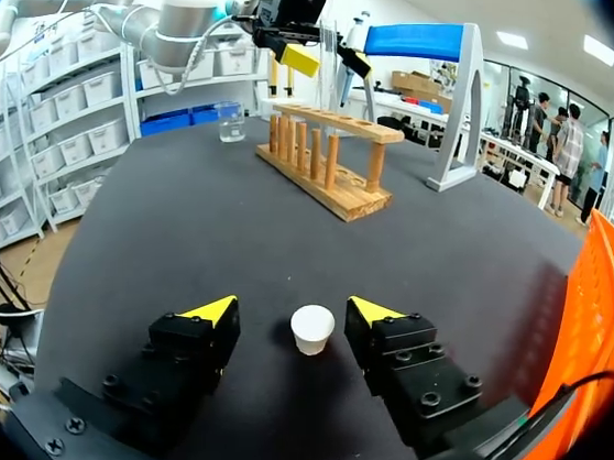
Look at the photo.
How far from the camera would you say point (278,83) is?
=> Point (278,83) has a depth from the camera of 2.107 m.
At what distance from the camera does point (124,338) appear?
=> Along the camera's viewing axis, point (124,338) is 0.107 m out.
Which has the larger depth value, point (463,298) or point (414,83)?
=> Seen from the camera, of point (463,298) and point (414,83) the further one is point (414,83).
Point (286,190) and point (278,83): distance?
=> Going straight from point (286,190) to point (278,83) covers 2.392 m.
